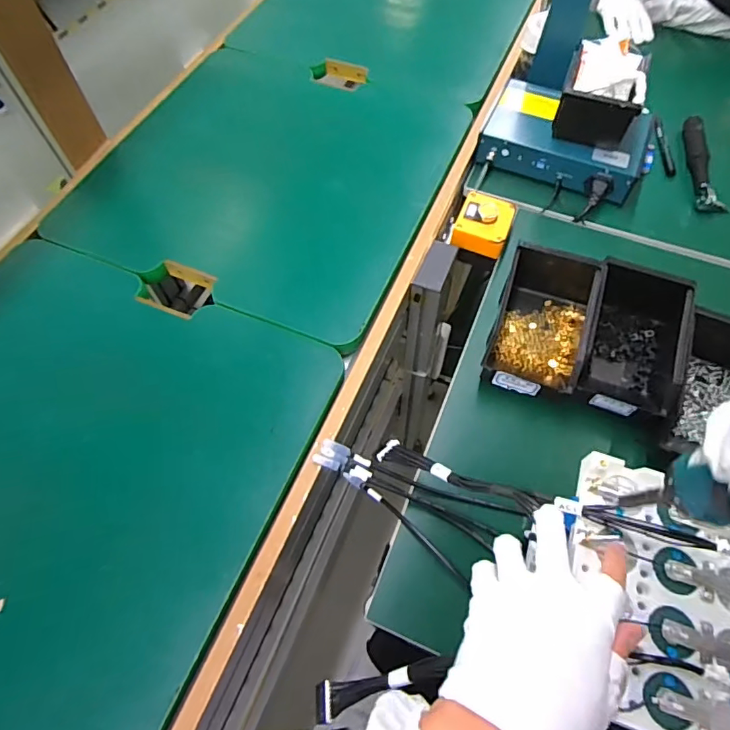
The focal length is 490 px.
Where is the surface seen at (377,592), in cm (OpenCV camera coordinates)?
(1.2, 22.7, 48.5)

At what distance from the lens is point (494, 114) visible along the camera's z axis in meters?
0.730

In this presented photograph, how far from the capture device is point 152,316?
0.596m

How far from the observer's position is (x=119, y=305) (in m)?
0.598

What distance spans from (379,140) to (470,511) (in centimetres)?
63.0

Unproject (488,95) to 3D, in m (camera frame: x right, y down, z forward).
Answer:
(0.198, -0.433, 0.779)

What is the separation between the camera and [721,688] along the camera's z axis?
0.316 m

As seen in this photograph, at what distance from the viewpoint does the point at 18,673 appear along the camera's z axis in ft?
1.454

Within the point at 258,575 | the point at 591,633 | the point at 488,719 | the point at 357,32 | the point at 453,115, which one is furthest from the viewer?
the point at 357,32

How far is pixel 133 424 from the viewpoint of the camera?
1.870 feet

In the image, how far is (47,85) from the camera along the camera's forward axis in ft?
2.112

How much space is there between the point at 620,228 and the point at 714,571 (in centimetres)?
49.9

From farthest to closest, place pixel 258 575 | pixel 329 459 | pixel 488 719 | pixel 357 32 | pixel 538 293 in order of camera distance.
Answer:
pixel 357 32 → pixel 538 293 → pixel 329 459 → pixel 258 575 → pixel 488 719

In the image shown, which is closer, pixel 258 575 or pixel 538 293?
pixel 258 575

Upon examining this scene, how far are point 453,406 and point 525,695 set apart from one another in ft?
1.128

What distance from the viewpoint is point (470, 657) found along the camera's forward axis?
0.284 m

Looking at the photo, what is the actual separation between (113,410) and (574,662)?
52.4 centimetres

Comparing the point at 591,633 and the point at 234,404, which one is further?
the point at 234,404

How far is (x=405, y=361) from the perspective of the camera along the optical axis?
2.671ft

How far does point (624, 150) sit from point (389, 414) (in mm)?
558

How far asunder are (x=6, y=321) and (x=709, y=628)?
78.3 centimetres

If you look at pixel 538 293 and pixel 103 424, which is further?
pixel 538 293

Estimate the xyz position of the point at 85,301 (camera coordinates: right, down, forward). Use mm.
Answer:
(-358, -81, 621)
